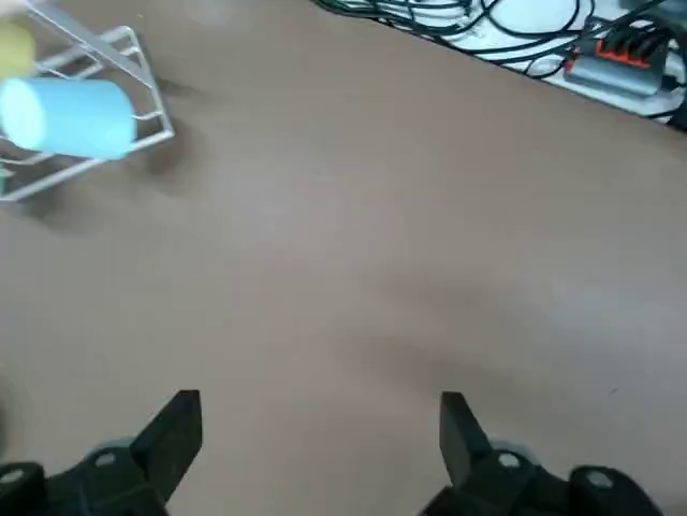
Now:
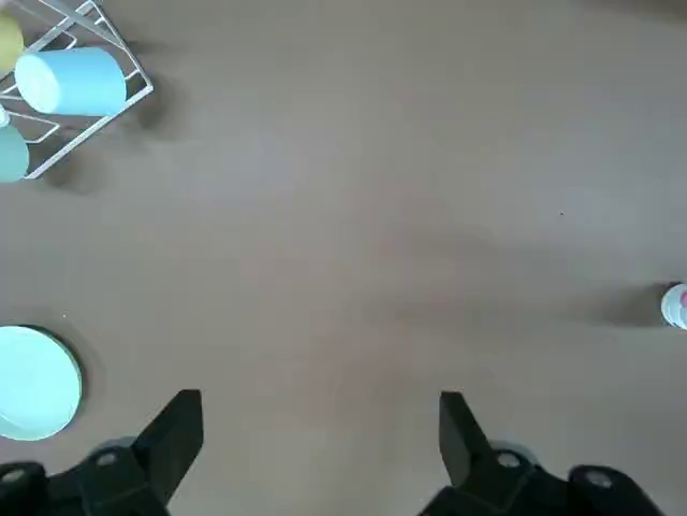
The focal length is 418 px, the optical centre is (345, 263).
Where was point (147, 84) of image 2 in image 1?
[166, 129]
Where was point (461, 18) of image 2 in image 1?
[542, 137]
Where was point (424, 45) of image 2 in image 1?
[493, 157]
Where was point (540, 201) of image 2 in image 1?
[595, 367]
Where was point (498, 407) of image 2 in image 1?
out of view
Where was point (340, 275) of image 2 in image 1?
[336, 399]
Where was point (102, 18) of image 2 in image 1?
[136, 49]
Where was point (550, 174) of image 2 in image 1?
[613, 338]
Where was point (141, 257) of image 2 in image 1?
[106, 320]
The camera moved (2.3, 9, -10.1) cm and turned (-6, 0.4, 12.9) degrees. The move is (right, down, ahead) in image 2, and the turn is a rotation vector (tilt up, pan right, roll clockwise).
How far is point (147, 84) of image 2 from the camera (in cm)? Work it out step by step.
In image 1: (166, 129)
Lens distortion: small
Corrected for the turn = (166, 129) rotated by (6, -0.4, -12.9) degrees = (125, 125)
Shift in y = 125 - 84 = 41 px
Pixels from centre = 125 - 263 = -138 px
Depth = (focal length * move down - pixels from centre * move ahead) / shift = (418 * 9 - (-138) * (-10.1)) / 41 = (3762 - 1393.8) / 41 = 2368.2 / 41 = 57.8 cm
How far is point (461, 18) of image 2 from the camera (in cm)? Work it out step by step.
In image 1: (542, 137)
Lens distortion: small
Corrected for the turn = (542, 137) rotated by (6, -0.4, -12.9) degrees = (508, 45)
Shift in x = 508 - 461 = 47 px
Pixels from centre = 508 - 345 = 163 px
Depth = (focal length * move right - pixels from centre * move ahead) / shift = (418 * 2.3 - 163 * (-10.1)) / 47 = (961.4 - (-1646.3)) / 47 = 2607.7 / 47 = 55.5 cm
